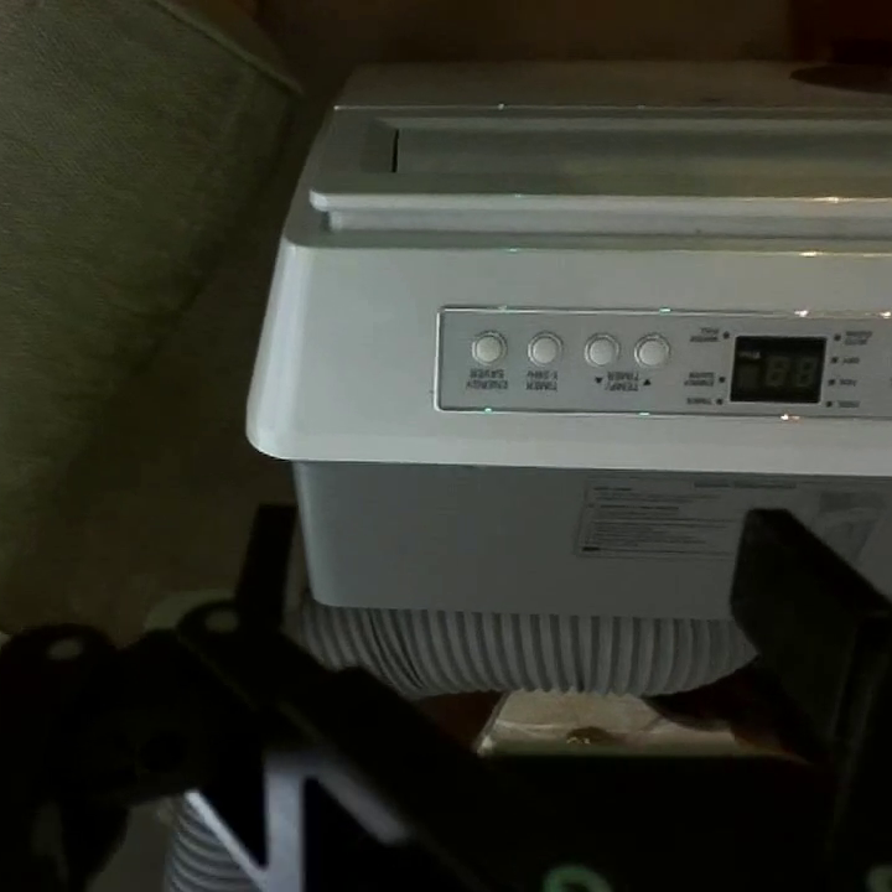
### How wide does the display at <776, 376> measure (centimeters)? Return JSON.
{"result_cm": 3.8}

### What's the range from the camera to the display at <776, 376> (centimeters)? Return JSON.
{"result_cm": 40.5}

